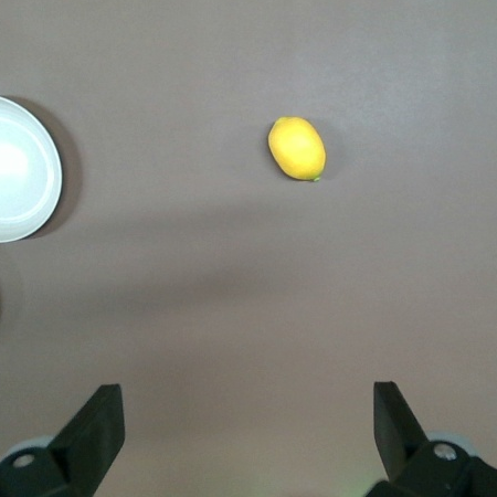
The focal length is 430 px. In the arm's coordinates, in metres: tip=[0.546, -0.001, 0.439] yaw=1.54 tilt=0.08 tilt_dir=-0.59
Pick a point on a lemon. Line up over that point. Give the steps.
Lemon: at (295, 143)
Going straight down, the gripper lands at: (279, 220)
Offset right in the image ≈ 0.022 m
Offset up in the image ≈ 0.102 m
Image right, in the arm's axes = (cos(yaw), sin(yaw)) = (cos(1.54), sin(1.54)) = (0.031, 1.000)
Image up, in the arm's axes = (-sin(yaw), cos(yaw)) = (-1.000, 0.031)
Move = offset right × image right + offset up × image up = 0.022 × (0.031, 1.000) + 0.102 × (-1.000, 0.031) = (-0.101, 0.025) m
New position = tip + move = (0.546, -0.001) + (-0.101, 0.025) = (0.445, 0.024) m
Length of the move = √((-0.101)² + 0.025²) = 0.104 m
Lined up to begin with (within 0.02 m)? 0.104 ≥ 0.02, so no
